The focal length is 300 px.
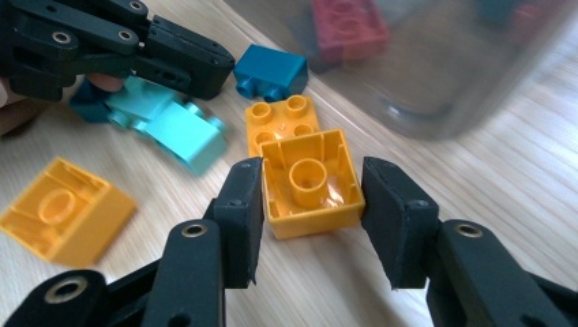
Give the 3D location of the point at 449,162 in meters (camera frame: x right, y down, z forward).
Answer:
(0.067, 0.000, 0.122)

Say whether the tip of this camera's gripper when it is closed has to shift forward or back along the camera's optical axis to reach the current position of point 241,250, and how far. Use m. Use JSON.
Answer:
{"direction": "back", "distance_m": 0.043}

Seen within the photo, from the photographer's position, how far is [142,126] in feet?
0.440

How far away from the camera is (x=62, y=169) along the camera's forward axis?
0.390 feet

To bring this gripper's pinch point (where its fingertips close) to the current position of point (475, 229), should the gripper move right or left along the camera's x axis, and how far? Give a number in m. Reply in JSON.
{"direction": "right", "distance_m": 0.031}

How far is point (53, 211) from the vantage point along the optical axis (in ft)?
0.363

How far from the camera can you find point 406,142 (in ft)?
0.426

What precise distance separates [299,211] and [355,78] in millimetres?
85

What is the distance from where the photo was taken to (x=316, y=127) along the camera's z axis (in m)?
0.115

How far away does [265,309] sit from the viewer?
0.336 ft

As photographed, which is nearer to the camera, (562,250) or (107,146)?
(562,250)

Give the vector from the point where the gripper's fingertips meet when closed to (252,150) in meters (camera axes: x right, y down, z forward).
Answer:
(-0.022, -0.011, 0.000)

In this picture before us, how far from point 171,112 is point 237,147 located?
3.4cm

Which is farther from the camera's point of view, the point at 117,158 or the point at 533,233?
the point at 117,158

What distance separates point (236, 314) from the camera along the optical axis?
0.103 meters

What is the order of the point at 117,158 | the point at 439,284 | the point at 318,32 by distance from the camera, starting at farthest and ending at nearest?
the point at 318,32 → the point at 117,158 → the point at 439,284

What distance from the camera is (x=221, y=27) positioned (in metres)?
0.189

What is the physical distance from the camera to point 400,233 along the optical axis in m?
0.066

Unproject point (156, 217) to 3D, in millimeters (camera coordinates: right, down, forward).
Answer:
(-56, 23, 126)

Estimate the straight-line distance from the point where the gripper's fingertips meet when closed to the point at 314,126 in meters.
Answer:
0.021

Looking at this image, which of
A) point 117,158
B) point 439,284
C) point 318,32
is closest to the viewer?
point 439,284

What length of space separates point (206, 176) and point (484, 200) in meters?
0.114

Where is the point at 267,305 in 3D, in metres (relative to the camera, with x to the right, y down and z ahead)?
(-0.007, 0.050, 0.103)

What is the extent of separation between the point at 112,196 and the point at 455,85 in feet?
0.516

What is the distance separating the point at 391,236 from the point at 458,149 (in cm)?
7.6

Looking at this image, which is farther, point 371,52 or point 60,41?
point 371,52
